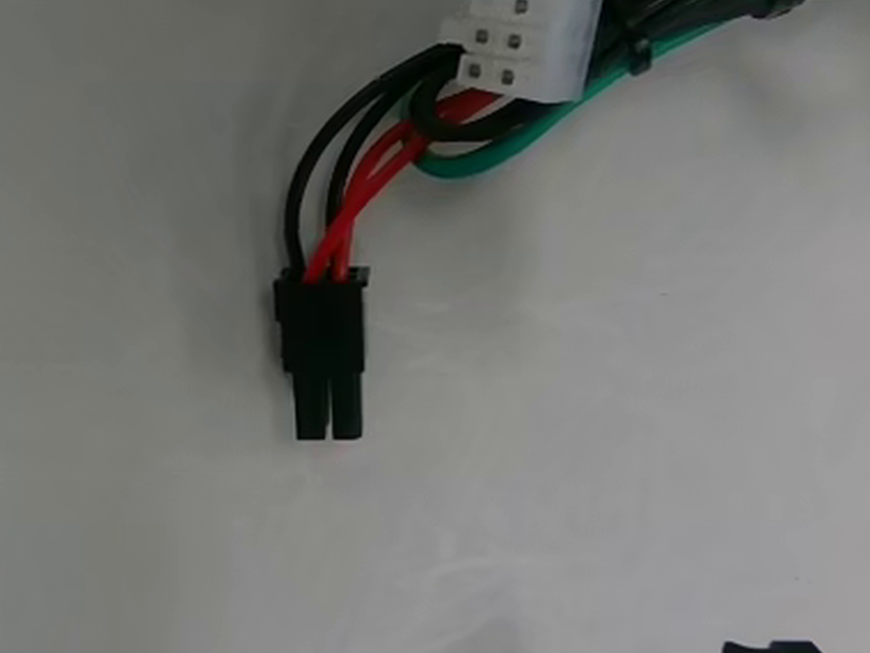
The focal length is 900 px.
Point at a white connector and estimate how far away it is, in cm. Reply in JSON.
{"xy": [507, 37], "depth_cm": 10.8}
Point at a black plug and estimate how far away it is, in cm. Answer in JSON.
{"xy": [323, 344], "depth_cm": 13.7}
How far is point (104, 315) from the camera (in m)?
0.14
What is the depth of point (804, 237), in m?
0.15
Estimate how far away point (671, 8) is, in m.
0.12
